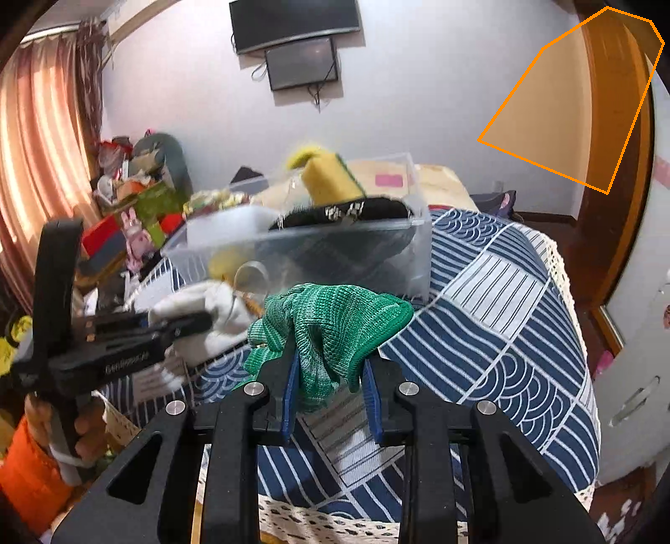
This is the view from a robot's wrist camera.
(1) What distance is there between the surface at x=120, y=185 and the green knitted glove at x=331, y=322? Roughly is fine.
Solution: ~1.80 meters
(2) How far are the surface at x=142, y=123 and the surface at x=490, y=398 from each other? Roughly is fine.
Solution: ~2.30 meters
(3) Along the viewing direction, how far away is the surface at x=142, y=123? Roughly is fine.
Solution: ~1.32 meters
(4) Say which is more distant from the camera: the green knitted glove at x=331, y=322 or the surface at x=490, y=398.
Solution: the surface at x=490, y=398
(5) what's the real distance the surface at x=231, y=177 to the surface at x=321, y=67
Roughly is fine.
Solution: ~0.94 meters
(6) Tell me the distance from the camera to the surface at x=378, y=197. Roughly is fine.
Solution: ~0.17 meters
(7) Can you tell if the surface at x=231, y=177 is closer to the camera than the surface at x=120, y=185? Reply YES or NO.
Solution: NO
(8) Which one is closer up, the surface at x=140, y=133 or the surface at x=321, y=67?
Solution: the surface at x=321, y=67
